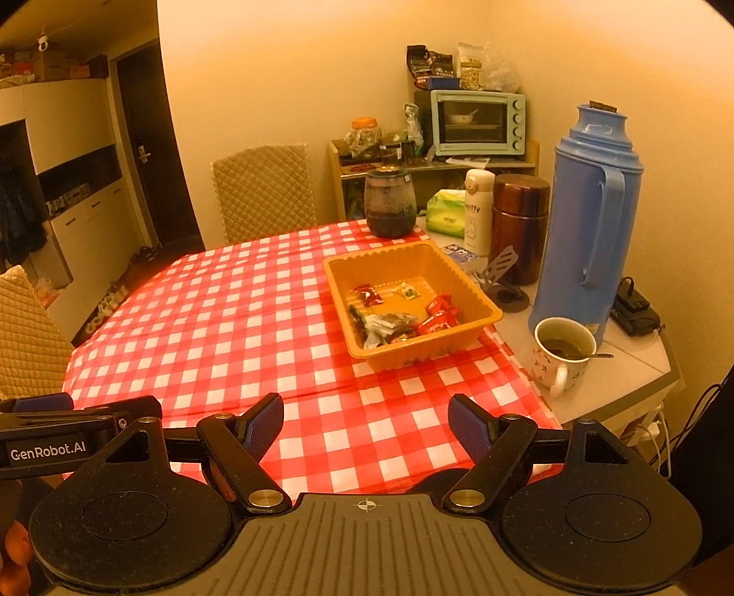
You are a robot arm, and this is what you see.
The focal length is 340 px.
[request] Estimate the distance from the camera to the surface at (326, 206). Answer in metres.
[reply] I'd say 1.65 m.
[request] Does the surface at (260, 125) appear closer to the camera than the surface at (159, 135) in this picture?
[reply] yes
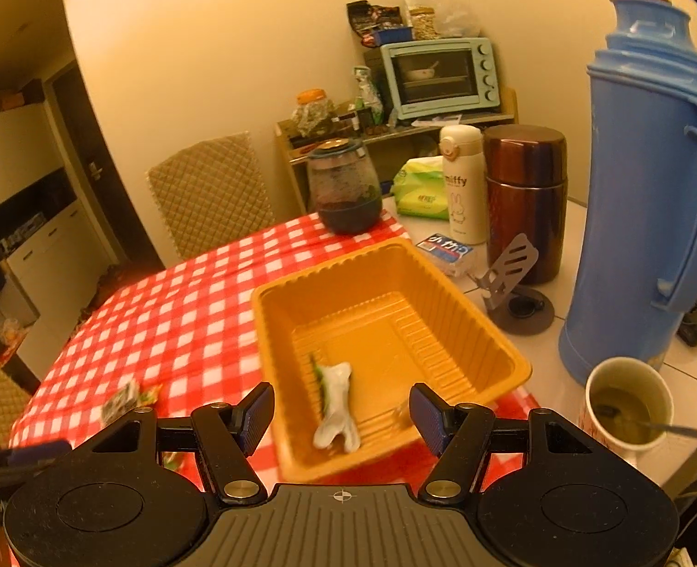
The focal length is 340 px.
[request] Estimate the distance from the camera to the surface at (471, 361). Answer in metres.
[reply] I'd say 0.32 m.
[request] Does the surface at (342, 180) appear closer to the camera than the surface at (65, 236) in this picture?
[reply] yes
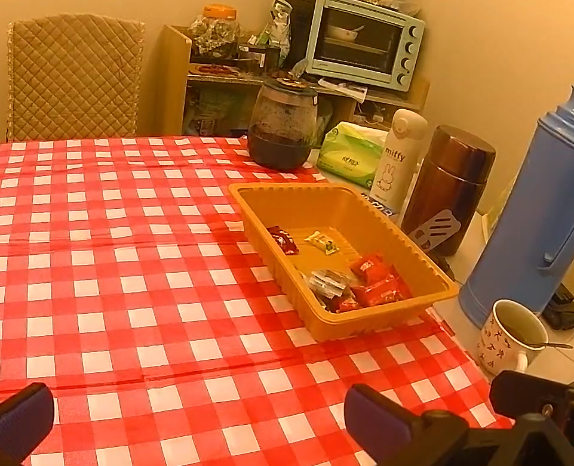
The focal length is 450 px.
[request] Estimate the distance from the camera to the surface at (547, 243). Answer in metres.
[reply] I'd say 0.50 m.
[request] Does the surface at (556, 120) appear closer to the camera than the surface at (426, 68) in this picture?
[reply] yes
